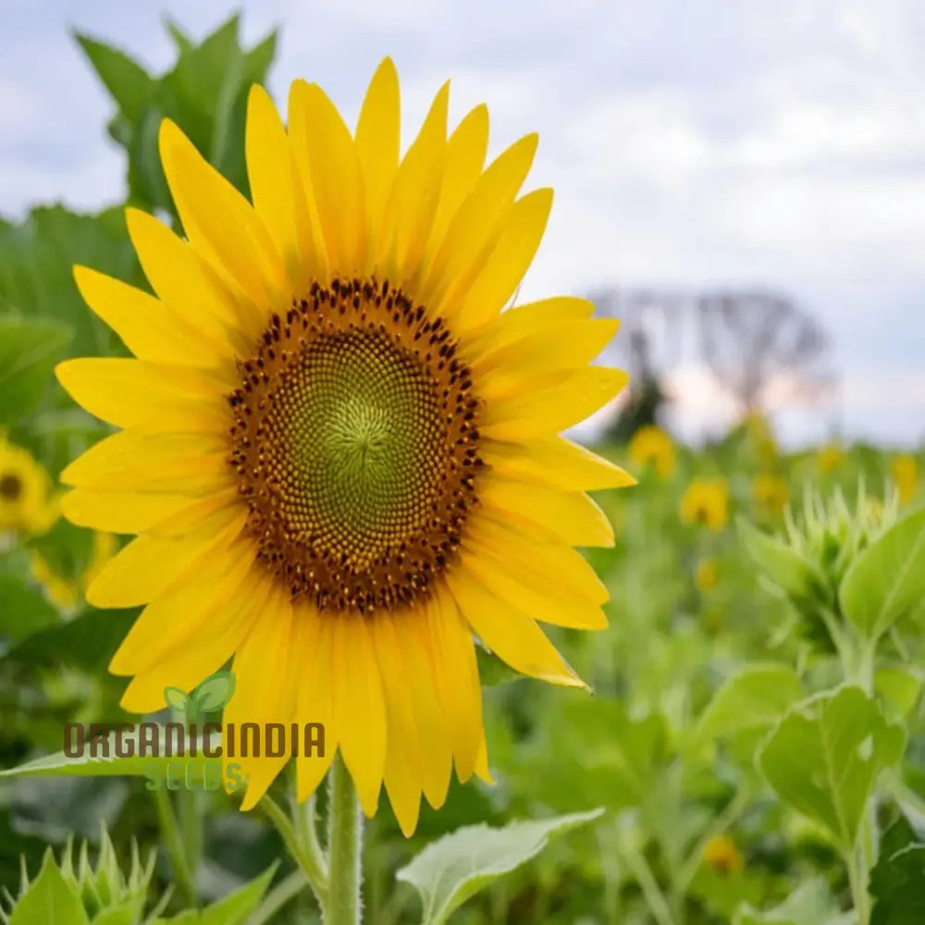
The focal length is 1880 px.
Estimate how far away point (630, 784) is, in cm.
75.6
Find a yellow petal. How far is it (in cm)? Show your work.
Pixel: (265, 689)
Opposite edges: (252, 807), (275, 589)
Size in the image = √((275 - 252)² + (807 - 589)²) = 219 px
Real size ≈ 5.9 cm
Depth = focal length × real size / size in the image = 1880 × 5.9 / 219 = 50.6 cm
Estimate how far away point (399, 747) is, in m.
0.510
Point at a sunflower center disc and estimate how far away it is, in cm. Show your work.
Pixel: (354, 447)
Opposite edges: (351, 283), (360, 610)
Size in the image = √((360 - 351)² + (610 - 283)²) = 327 px
Real size ≈ 9.2 cm
Depth = focal length × real size / size in the image = 1880 × 9.2 / 327 = 52.9 cm
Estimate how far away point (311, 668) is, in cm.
51.4
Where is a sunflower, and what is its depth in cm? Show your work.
Pixel: (346, 437)
Opposite edges: (318, 87), (368, 814)
Size in the image = √((368 - 318)² + (814 - 87)²) = 729 px
Real size ≈ 19.7 cm
Depth = focal length × real size / size in the image = 1880 × 19.7 / 729 = 50.8 cm
